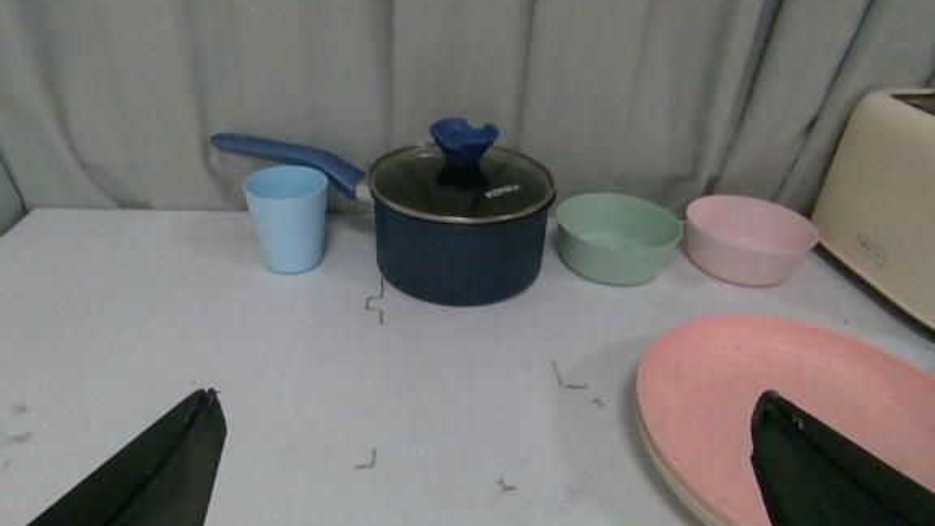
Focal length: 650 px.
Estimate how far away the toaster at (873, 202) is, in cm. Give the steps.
Physical size ≈ 18.2 cm
Edges: (873, 93), (873, 288)
Apparent size = 288 − 93 = 195 px
Distance from the camera = focal length × physical size / apparent size = 650 × 18.2 / 195 = 60.7 cm
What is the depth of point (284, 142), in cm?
63.7
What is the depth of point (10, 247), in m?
0.653
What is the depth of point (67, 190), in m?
0.695
